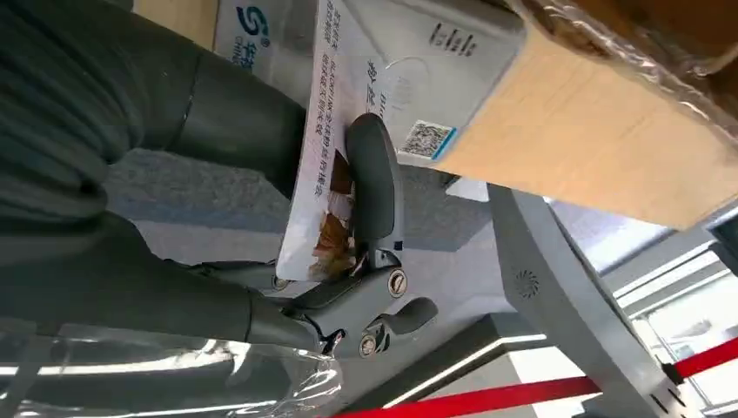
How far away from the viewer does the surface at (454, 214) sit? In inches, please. 66 in
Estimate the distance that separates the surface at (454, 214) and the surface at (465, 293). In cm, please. 98 cm
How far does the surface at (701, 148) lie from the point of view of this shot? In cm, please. 33 cm
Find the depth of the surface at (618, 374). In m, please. 0.93 m
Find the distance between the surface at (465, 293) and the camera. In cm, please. 246 cm
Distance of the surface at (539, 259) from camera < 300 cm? Yes
